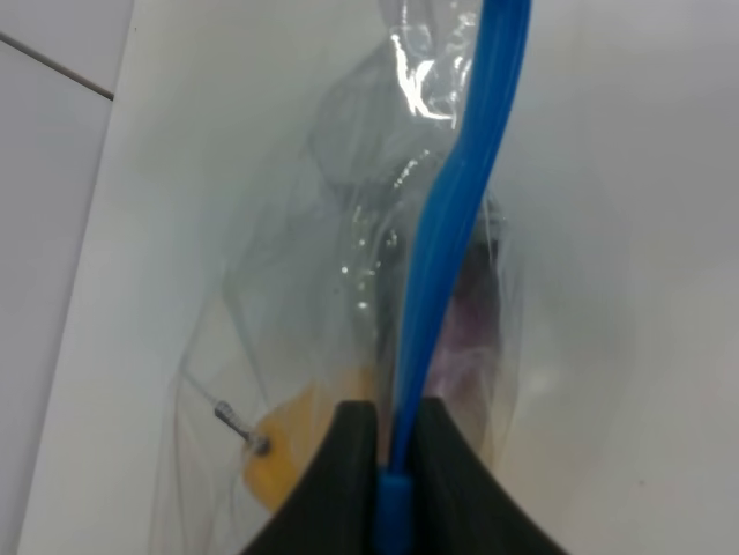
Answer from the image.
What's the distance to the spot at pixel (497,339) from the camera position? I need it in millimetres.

253 mm

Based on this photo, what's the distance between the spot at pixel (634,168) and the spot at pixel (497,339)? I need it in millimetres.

76 mm

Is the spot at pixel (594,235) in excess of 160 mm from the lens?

yes

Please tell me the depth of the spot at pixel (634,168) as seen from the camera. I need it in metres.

0.243 m

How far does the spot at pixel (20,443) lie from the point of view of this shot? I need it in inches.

15.2 in

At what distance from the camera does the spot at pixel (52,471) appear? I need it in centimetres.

37.8 cm

